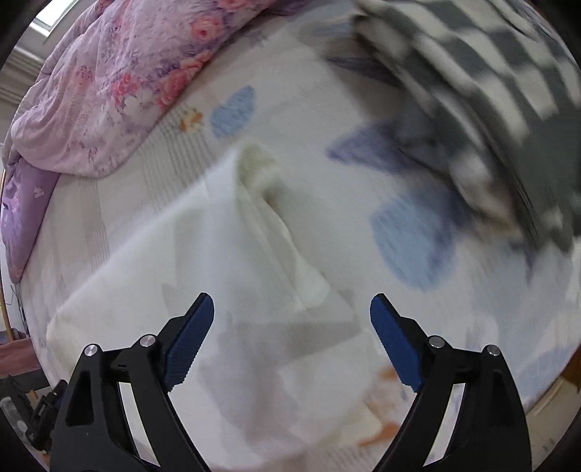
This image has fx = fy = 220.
Estimate, in the real 3D scene, the distance from pixel column 269, row 219 to pixel column 281, row 145. Answer in cm. Roughly is fine. Tell me briefly.
The 3D distance between pixel column 269, row 219 and pixel column 281, row 145 comes to 8 cm.
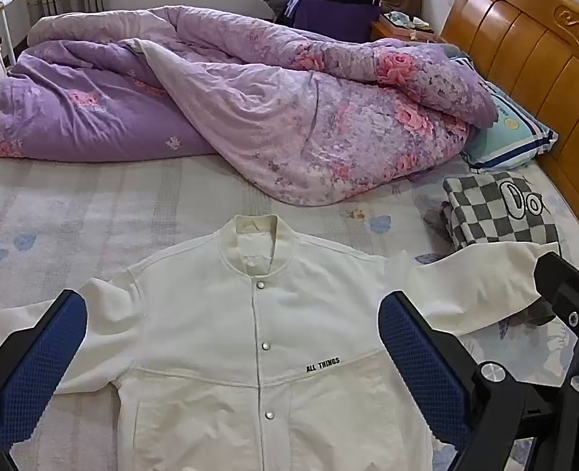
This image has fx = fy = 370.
Estimate, in the real 3D scene, the distance from pixel column 220, row 359 to pixel column 33, row 89. Answer in cm. Roughly is fine. Tell me briefly.
The 3D distance between pixel column 220, row 359 and pixel column 33, row 89 comes to 97 cm.
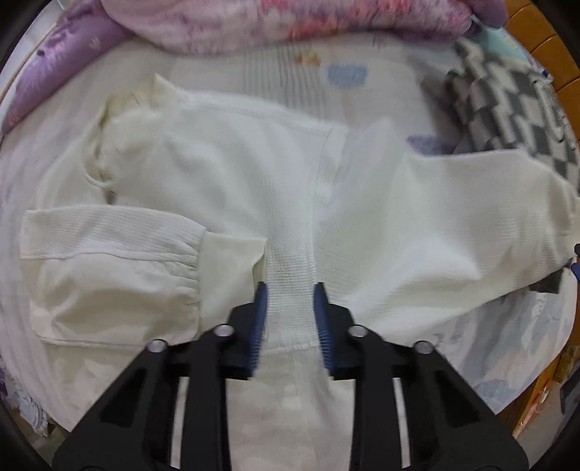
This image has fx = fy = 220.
Estimate, in the real 3D scene, the distance from pixel column 479, row 246 to pixel column 288, row 126. Answer in cm. Roughly is fine. Tell me briefly.
The 3D distance between pixel column 479, row 246 and pixel column 288, row 126 comes to 25 cm.
